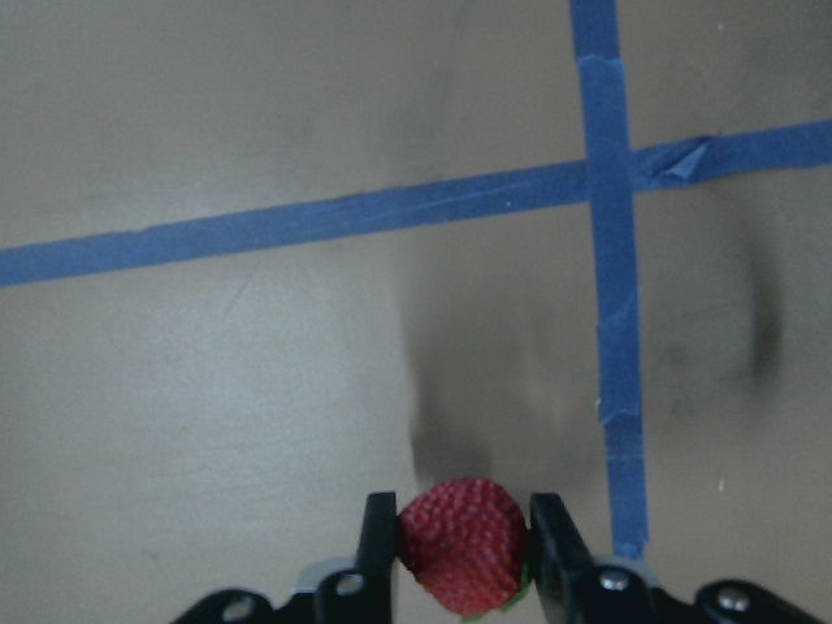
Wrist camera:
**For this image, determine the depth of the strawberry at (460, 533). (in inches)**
5.6 in.

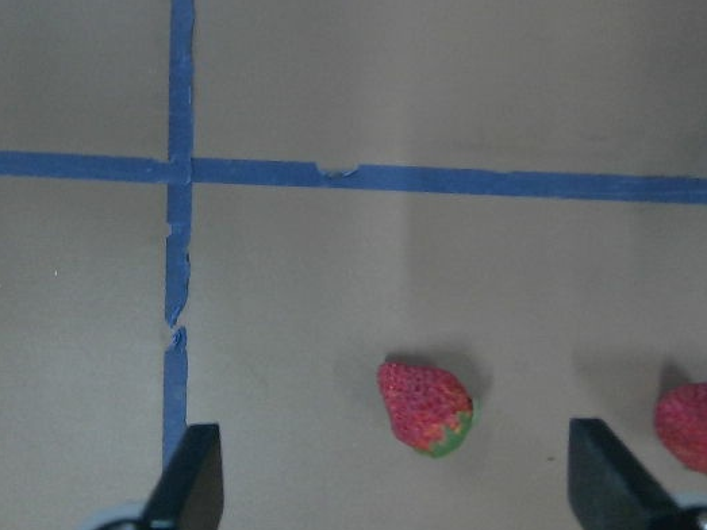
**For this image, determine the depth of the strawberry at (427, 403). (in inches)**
8.8 in.

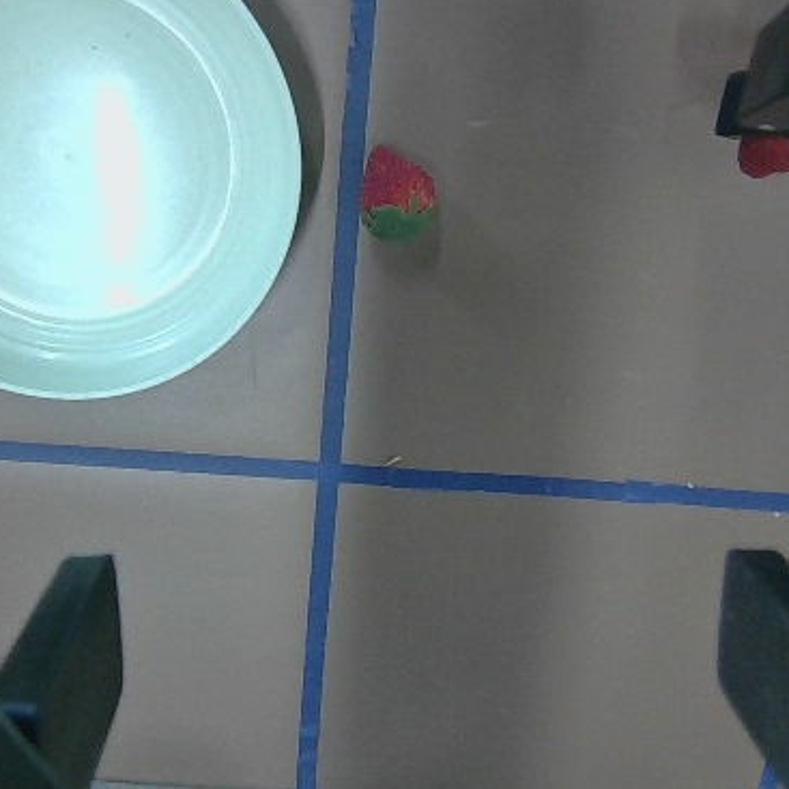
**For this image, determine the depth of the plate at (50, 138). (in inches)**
16.1 in.

